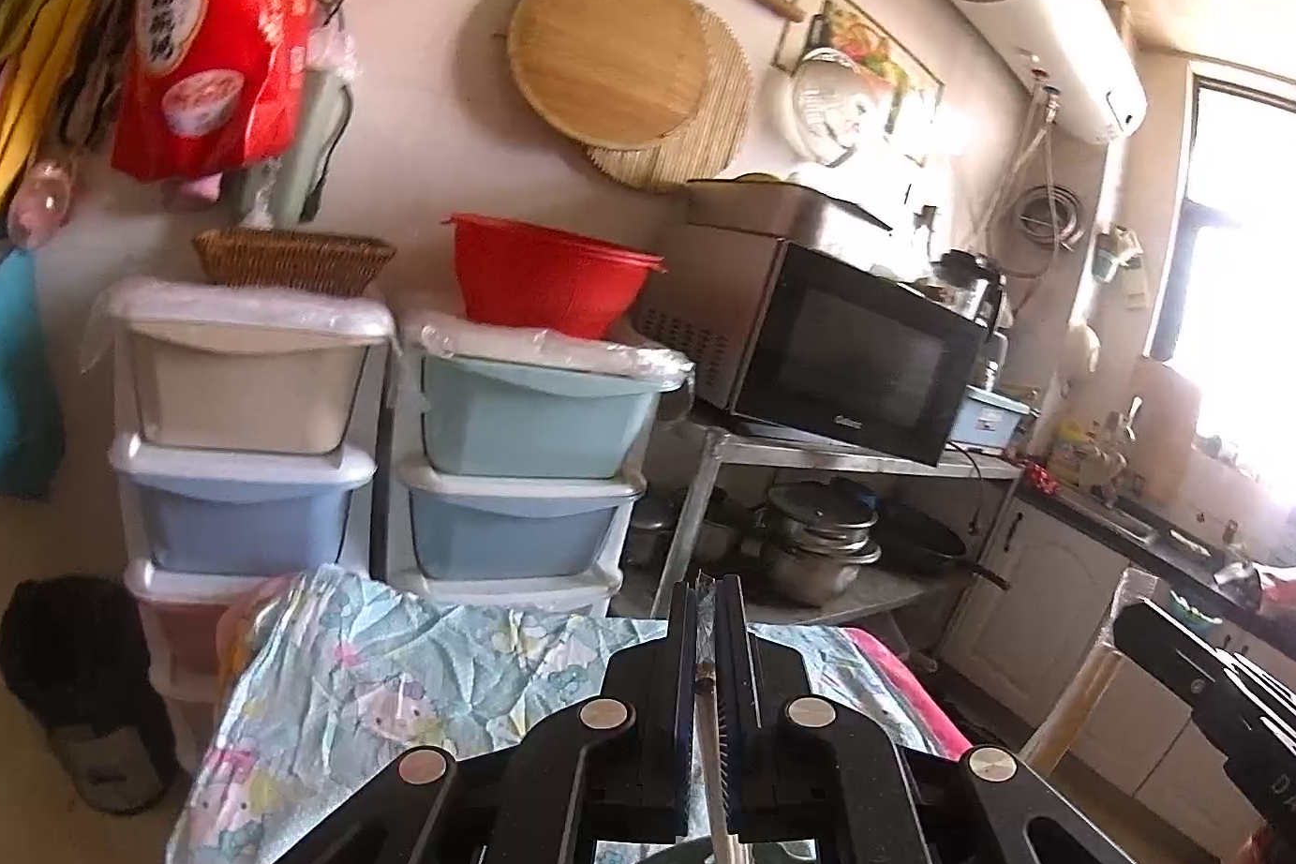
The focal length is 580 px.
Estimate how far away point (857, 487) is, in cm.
136.7
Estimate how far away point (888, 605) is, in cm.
127.8
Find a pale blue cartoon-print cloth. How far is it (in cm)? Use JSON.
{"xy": [360, 670], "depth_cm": 44.9}
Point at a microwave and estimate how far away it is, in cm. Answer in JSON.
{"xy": [797, 340], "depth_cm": 78.9}
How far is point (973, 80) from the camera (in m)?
1.303
